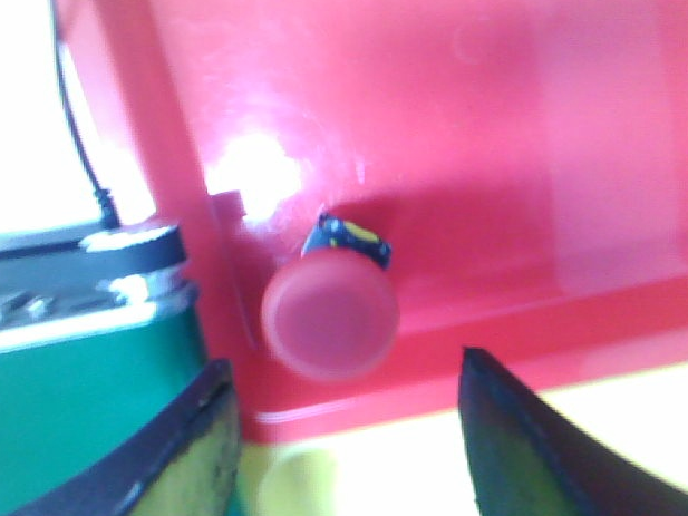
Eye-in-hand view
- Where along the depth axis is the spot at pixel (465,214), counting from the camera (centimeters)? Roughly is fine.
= 22
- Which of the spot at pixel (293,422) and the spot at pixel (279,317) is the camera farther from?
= spot at pixel (293,422)
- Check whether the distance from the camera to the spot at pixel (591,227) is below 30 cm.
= yep
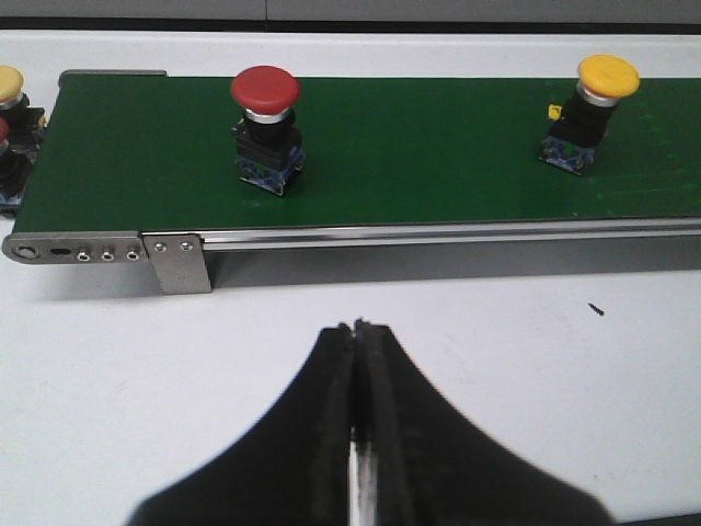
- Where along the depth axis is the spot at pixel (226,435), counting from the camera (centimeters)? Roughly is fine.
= 33
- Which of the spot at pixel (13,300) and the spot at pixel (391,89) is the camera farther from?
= spot at pixel (391,89)
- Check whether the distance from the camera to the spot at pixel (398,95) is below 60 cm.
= yep
